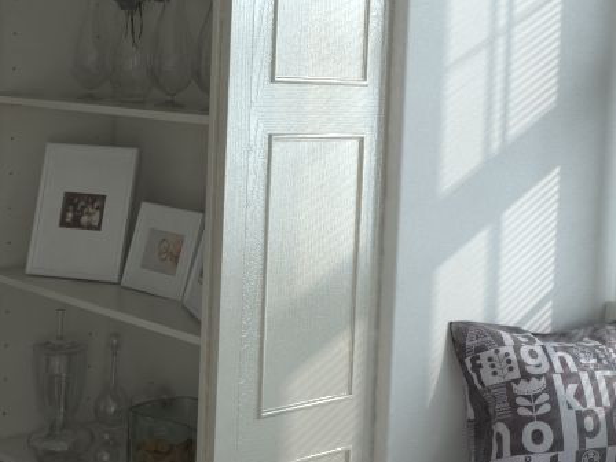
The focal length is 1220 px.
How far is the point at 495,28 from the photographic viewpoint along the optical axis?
2.50 metres

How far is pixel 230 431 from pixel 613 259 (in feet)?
3.76

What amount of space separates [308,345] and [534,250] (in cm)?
64

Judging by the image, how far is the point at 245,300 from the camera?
218cm

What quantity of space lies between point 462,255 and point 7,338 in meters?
1.13

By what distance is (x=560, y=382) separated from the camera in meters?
2.52

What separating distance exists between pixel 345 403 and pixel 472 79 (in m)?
0.70

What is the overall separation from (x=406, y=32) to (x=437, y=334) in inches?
24.4

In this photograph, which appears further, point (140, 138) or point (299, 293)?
point (140, 138)

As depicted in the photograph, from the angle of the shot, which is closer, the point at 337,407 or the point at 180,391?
the point at 337,407

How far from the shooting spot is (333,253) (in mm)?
2315

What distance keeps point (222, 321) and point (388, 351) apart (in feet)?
1.34

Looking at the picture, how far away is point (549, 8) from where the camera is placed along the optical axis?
2.61 metres

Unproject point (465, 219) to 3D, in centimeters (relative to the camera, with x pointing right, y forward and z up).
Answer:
(32, 251, 2)

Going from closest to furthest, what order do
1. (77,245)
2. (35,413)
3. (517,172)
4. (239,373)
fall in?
(239,373) → (517,172) → (77,245) → (35,413)

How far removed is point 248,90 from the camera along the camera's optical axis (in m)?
2.12

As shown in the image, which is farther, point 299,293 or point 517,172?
point 517,172

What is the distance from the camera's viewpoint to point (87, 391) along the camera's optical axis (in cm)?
310

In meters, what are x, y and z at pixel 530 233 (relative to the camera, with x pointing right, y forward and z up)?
(0.49, 2.66, 0.00)

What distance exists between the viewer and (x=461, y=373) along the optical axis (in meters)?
2.56

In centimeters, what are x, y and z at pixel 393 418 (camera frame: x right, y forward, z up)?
(17, 243, -37)

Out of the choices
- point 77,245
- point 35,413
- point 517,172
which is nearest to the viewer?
point 517,172

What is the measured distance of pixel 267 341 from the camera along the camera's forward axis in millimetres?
2232
